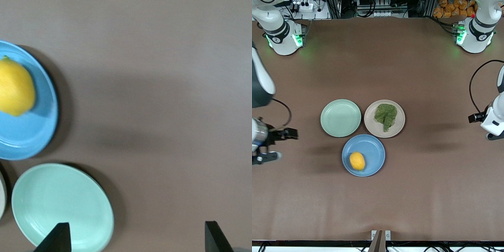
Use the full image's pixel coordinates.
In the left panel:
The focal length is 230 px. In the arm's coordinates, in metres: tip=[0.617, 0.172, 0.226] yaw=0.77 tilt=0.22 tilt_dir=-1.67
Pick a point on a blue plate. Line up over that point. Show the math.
Blue plate: at (22, 137)
Going straight down, the gripper lands at: (168, 143)
Gap right in the image ≈ -0.255 m
Gap up in the image ≈ 0.006 m
Image right, in the arm's axes = (cos(yaw), sin(yaw)) = (cos(0.77), sin(0.77)) = (0.718, 0.696)
Image up, in the arm's axes = (-sin(yaw), cos(yaw)) = (-0.696, 0.718)
Move = gap right × image right + gap up × image up = -0.255 × (0.718, 0.696) + 0.006 × (-0.696, 0.718) = (-0.187, -0.173) m
Goal = tip + move = (0.617, 0.172) + (-0.187, -0.173) = (0.430, -0.001) m
Length of the move = √((-0.187)² + (-0.173)²) = 0.255 m
Lined up before the move (within 0.02 m)? 0.255 ≥ 0.02, so no
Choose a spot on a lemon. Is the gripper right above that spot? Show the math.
Lemon: at (10, 87)
Going straight down, the gripper lands at: (168, 143)
Gap right in the image ≈ -0.227 m
Gap up in the image ≈ 0.093 m
Image right, in the arm's axes = (cos(yaw), sin(yaw)) = (cos(0.77), sin(0.77)) = (0.718, 0.696)
Image up, in the arm's axes = (-sin(yaw), cos(yaw)) = (-0.696, 0.718)
Move = gap right × image right + gap up × image up = -0.227 × (0.718, 0.696) + 0.093 × (-0.696, 0.718) = (-0.228, -0.091) m
Goal = tip + move = (0.617, 0.172) + (-0.228, -0.091) = (0.389, 0.081) m
Length of the move = √((-0.228)² + (-0.091)²) = 0.245 m
Lined up (within 0.02 m)? 0.245 ≥ 0.02, so no
